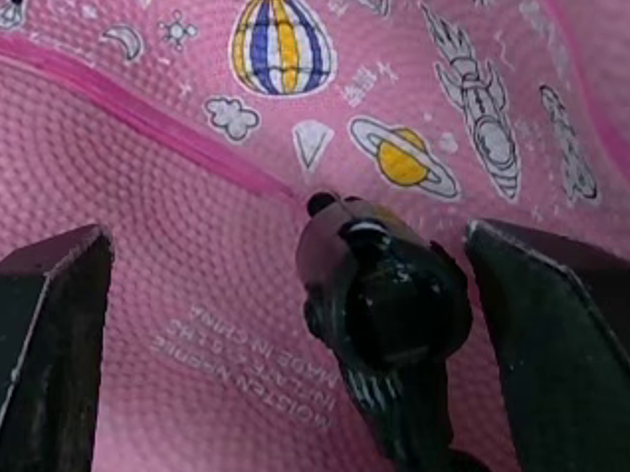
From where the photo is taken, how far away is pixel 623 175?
78 millimetres

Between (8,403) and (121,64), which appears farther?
(121,64)

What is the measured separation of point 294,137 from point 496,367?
0.152ft

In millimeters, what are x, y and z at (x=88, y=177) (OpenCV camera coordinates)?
(-37, -10, 124)

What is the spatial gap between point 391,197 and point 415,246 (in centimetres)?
2.7

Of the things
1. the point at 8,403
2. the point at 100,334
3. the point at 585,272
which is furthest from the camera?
the point at 100,334

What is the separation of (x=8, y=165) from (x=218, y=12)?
4.2cm

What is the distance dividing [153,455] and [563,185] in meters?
0.07

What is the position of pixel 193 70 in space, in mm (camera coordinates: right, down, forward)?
(-20, -28, 127)

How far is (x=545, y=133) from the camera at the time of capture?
91mm

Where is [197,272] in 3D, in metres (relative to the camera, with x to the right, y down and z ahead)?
(-0.019, 0.006, 0.126)

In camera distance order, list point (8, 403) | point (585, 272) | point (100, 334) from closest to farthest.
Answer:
point (8, 403), point (585, 272), point (100, 334)

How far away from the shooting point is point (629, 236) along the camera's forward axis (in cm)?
8.4

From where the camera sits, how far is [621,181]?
3.10 inches

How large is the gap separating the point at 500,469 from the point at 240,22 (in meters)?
0.08

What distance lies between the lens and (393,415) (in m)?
0.09

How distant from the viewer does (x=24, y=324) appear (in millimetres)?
69

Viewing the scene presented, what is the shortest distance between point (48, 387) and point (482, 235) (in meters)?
0.06

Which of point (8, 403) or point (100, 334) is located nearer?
point (8, 403)

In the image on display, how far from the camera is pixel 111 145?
12.7 cm

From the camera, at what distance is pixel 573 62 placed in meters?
0.08

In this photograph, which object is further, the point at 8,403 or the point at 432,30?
the point at 432,30

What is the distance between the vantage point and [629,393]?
0.236 ft
